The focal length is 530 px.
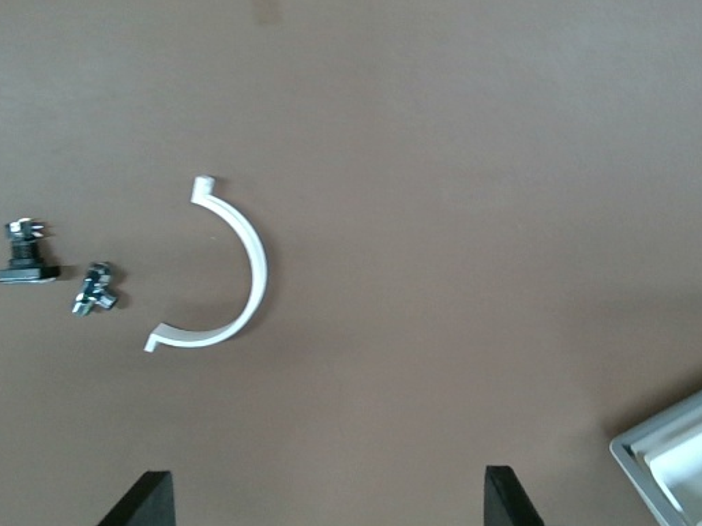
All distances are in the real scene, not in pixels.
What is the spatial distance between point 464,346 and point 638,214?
215 mm

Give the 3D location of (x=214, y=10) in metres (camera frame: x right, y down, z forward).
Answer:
(-0.124, -0.230, 0.489)

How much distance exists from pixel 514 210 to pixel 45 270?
47.5 centimetres

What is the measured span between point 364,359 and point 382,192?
17.6 centimetres

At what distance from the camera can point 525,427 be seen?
1.855ft

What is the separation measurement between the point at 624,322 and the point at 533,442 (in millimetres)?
163

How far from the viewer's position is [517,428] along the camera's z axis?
567mm

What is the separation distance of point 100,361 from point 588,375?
52.7cm

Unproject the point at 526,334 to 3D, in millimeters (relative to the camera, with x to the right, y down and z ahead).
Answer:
(183, 74, 541)

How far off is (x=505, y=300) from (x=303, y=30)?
0.324 meters

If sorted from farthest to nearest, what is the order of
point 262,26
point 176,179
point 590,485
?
point 590,485 > point 176,179 > point 262,26

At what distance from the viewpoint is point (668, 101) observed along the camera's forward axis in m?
0.480

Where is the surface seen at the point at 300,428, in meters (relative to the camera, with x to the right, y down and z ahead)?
(-0.056, 0.185, 0.584)

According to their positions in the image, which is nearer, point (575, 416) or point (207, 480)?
point (575, 416)

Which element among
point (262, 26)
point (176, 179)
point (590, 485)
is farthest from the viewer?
point (590, 485)

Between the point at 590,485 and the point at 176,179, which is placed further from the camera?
the point at 590,485

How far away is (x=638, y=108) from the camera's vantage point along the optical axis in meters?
0.483

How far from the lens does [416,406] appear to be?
56.9 centimetres

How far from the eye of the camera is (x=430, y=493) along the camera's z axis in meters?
0.593

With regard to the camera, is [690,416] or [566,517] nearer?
[690,416]

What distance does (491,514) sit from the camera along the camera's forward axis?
0.448 ft

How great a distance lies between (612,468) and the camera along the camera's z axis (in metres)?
0.569

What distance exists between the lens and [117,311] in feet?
1.854
